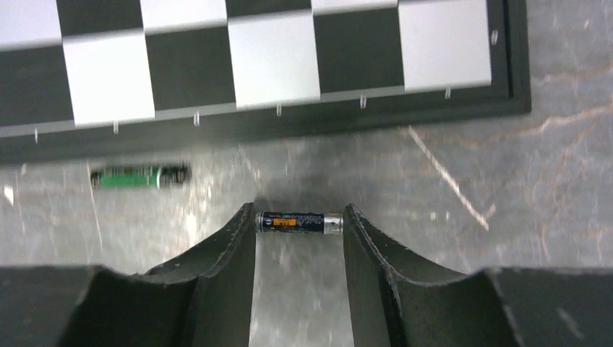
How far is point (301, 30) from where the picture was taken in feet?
0.423

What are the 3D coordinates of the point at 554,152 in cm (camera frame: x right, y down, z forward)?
(12.2, -1.1, 15.1)

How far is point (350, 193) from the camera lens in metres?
0.154

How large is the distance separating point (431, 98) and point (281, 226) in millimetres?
88

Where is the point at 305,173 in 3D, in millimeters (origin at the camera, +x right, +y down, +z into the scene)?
(0, 0, 153)

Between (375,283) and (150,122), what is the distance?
0.111m

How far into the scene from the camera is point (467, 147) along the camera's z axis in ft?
0.497

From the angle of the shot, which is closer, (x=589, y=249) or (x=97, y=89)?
(x=97, y=89)

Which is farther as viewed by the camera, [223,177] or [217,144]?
[223,177]

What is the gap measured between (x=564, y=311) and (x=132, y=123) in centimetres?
14.7

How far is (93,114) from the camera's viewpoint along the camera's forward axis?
0.436 feet

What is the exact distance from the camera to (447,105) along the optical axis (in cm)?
13.0

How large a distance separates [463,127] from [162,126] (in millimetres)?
139

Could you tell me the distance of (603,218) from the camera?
0.152 meters

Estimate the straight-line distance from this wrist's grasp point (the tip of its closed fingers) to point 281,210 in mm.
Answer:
11

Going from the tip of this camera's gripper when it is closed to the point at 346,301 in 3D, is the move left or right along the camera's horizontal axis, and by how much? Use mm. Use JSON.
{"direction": "right", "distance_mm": 23}

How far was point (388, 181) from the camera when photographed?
15.3 cm

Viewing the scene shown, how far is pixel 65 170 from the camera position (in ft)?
0.511

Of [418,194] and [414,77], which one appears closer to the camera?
[414,77]

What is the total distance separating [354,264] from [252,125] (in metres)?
0.070

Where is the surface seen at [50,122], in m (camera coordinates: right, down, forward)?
(-0.110, -0.022, 0.134)

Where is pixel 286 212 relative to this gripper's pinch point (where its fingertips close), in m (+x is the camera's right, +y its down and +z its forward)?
(-0.007, 0.002, 0.004)

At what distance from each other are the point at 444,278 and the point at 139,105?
0.131 meters

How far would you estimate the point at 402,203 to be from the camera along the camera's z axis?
0.154m

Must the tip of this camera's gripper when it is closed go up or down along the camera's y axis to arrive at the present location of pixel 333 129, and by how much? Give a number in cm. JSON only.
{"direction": "up", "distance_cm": 3.6}
